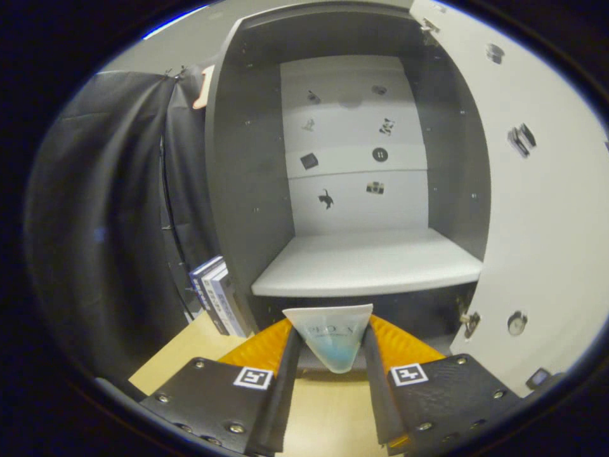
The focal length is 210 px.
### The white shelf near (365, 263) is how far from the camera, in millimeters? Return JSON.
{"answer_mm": 309}

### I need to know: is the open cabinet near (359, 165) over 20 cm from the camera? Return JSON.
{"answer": true}

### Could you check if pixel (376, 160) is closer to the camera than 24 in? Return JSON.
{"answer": true}

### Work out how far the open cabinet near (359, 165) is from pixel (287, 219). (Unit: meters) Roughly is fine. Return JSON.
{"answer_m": 0.23}

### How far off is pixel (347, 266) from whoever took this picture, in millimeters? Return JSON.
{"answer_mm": 310}

